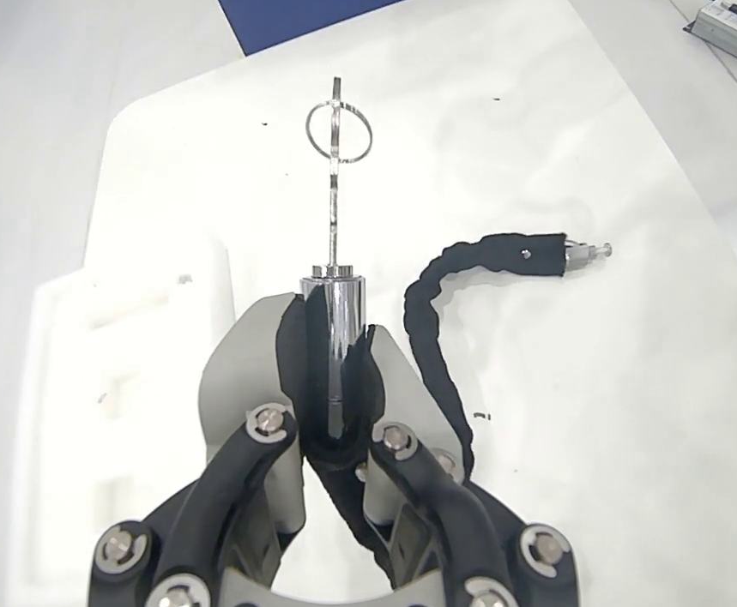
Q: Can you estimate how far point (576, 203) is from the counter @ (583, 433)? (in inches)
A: 7.5
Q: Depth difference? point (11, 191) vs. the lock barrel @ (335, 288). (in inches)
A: 58.2
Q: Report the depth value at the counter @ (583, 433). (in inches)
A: 11.0
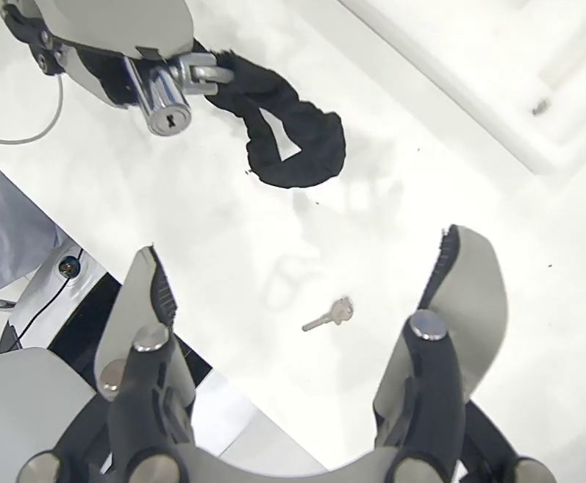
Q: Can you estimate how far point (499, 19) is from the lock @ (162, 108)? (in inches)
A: 11.9
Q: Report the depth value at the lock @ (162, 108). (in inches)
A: 5.6
